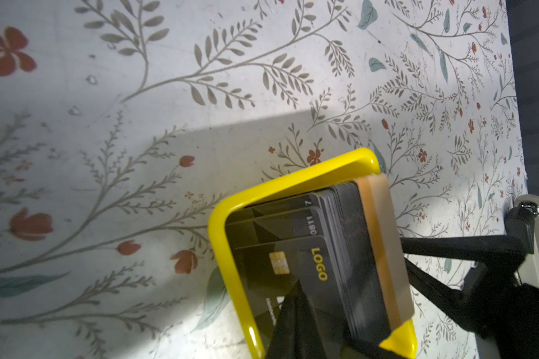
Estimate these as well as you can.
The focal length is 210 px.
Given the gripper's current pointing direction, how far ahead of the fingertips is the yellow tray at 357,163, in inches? about 1.8 inches
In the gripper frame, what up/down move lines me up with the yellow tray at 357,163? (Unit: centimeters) 4.7 centimeters up
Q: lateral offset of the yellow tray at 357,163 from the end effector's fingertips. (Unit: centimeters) 3.6 centimeters to the right
